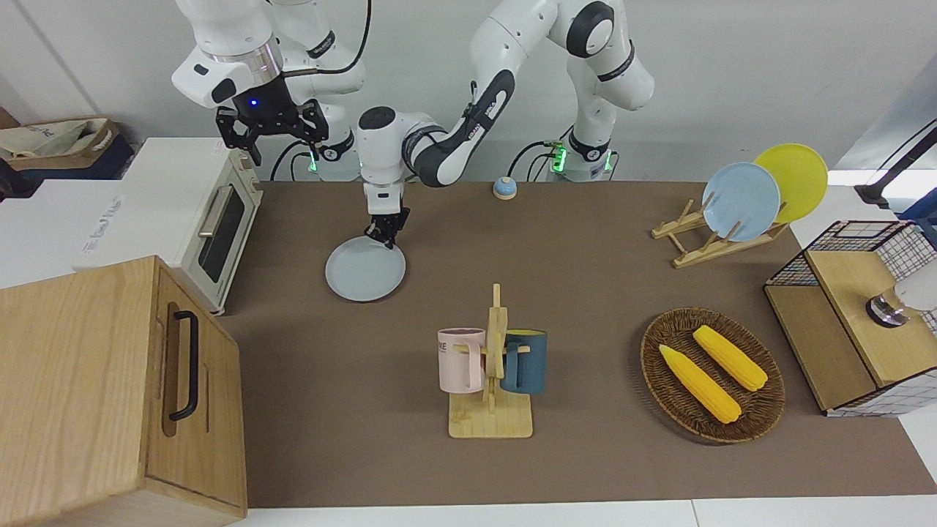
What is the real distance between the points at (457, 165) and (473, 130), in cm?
7.1
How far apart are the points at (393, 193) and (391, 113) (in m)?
0.158
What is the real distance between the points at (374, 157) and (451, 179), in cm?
15.2
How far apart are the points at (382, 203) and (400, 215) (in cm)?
16.7
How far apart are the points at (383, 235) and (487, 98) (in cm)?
40.9
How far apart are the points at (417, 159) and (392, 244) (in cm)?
29.8
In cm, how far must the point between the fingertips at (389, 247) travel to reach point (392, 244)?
1.7
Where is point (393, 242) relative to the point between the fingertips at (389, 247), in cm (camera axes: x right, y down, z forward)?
1.2, -1.0, -1.6
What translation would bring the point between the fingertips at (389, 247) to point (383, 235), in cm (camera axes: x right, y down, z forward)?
-0.6, -2.6, -4.6
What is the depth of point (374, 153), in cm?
84.7
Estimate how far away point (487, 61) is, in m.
0.823
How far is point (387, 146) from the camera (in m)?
0.844
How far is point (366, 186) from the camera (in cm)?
91.5
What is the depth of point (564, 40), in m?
0.886
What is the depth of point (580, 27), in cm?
84.6
